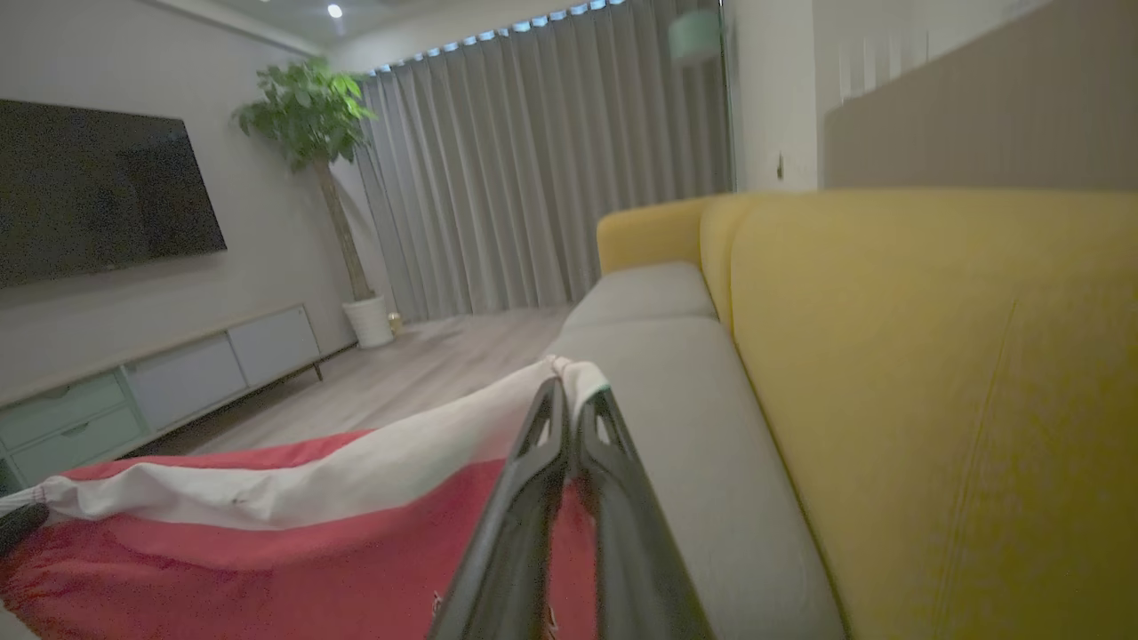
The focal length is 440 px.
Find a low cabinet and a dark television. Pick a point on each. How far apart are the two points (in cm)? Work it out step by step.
Low cabinet: at (160, 381), depth ≈ 186.8 cm
Dark television: at (98, 205), depth ≈ 190.4 cm
Difference across the image ≈ 88.7 cm
Depth difference = 190.4 - 186.8 = 3.6 cm
Straight-line distance = √(difference across the image² + depth difference²) = √(88.7² + 3.6²) = 88.8 cm
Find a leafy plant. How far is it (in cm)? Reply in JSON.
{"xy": [311, 116], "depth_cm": 284.2}
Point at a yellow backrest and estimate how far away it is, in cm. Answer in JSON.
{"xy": [933, 400], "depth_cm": 30.8}
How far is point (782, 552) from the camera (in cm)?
48.4
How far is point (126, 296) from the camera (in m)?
2.04
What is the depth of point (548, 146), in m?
3.44
